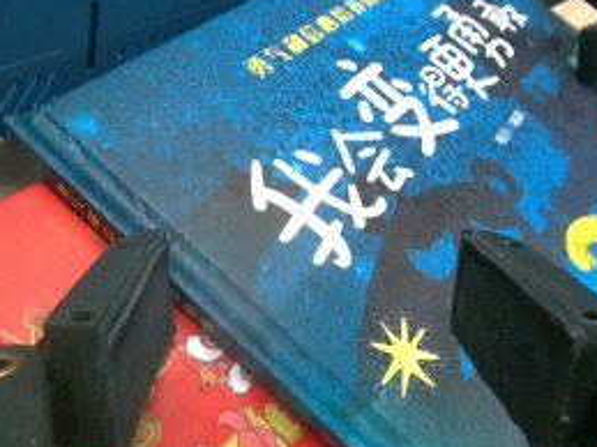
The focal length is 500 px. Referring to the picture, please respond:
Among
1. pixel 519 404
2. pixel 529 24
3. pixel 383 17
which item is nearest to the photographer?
pixel 519 404

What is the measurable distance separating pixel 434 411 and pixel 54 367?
0.223 ft

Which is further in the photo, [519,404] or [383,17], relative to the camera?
[383,17]

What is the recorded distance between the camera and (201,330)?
0.321 feet

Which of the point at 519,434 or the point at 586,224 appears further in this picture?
the point at 586,224

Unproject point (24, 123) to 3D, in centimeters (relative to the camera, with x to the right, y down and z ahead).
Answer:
(-5.9, -2.2, 10.4)

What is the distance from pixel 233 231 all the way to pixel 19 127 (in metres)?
0.051

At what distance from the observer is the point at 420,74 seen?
17.1 cm

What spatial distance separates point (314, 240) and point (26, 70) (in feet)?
0.325

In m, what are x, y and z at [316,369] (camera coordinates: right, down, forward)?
(0.003, 0.027, 0.093)

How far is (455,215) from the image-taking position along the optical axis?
0.439 ft

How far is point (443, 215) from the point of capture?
0.433 ft

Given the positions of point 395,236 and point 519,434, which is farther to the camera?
point 395,236

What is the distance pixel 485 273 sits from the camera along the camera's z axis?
0.084 metres

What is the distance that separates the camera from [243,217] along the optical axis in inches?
4.12

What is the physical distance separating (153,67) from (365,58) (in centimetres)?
7.2

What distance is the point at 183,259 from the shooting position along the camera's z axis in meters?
0.097

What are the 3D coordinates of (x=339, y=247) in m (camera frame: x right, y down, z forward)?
(0.009, 0.005, 0.109)

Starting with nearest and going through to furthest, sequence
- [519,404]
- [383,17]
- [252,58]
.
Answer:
[519,404] < [252,58] < [383,17]

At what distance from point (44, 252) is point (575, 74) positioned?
0.677 ft

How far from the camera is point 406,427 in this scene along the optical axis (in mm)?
92

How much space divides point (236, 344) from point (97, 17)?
0.109m

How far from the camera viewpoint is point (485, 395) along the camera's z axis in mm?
100
